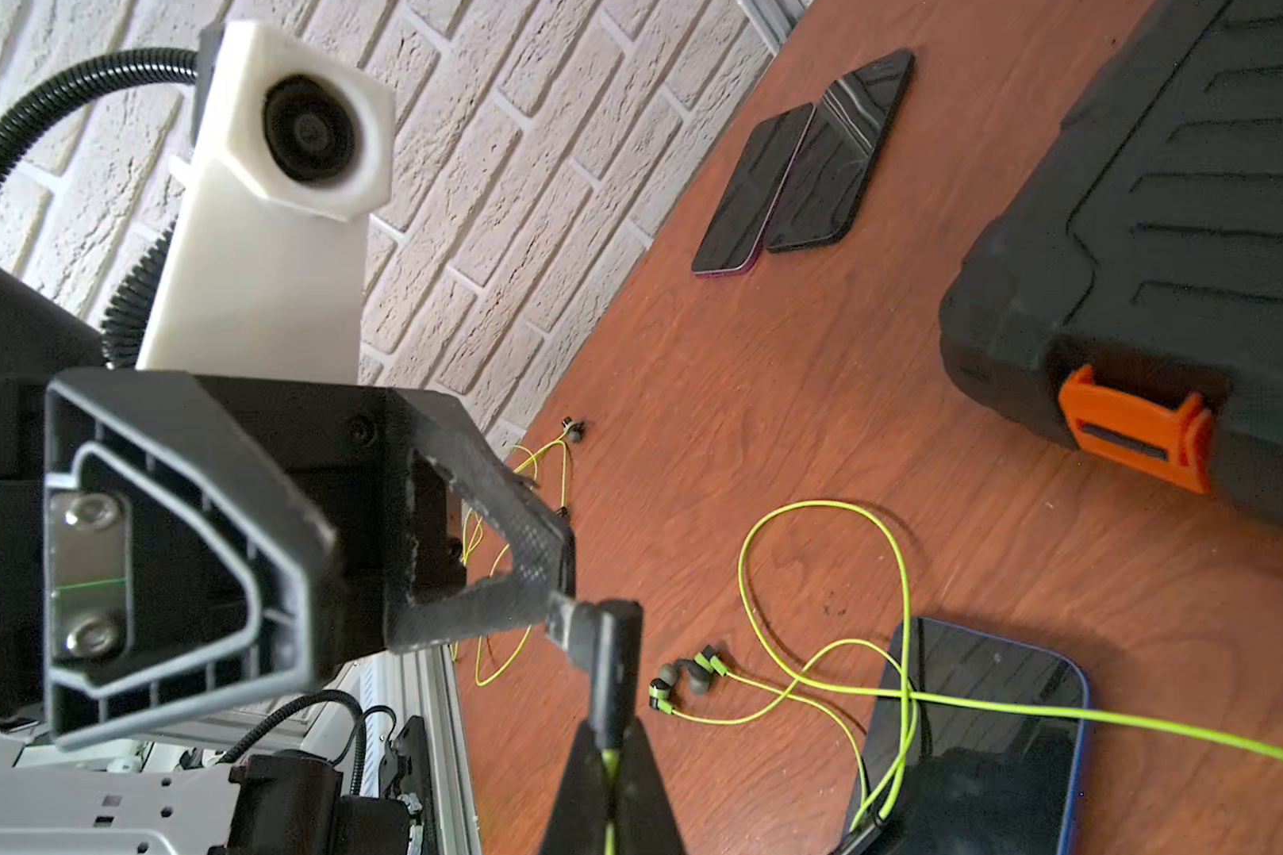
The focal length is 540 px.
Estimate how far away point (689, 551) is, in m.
0.347
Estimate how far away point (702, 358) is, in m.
0.414
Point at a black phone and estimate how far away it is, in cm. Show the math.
Location: (731, 241)
Opposite edges: (717, 275), (793, 108)
Size in pixels = sqrt((793 - 717)^2 + (275 - 108)^2) = 183 px
True size ≈ 14.8 cm
Distance from the camera = focal length * true size / size in pixels = 540 * 14.8 / 183 = 43.7 cm
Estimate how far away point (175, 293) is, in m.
0.127
